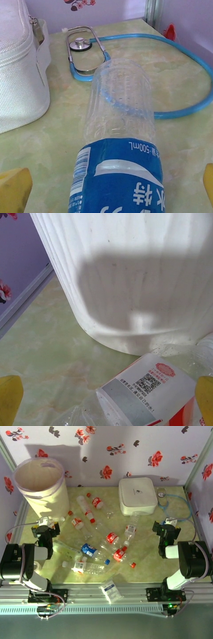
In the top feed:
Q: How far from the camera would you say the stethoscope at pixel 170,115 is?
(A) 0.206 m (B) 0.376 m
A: (A)
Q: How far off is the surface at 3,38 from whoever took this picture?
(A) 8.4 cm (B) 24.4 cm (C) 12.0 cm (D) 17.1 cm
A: (D)
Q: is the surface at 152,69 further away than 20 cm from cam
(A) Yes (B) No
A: (A)
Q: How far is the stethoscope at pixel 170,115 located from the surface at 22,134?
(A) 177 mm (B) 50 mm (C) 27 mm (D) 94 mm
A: (A)
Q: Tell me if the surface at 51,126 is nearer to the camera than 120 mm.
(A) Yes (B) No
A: (B)
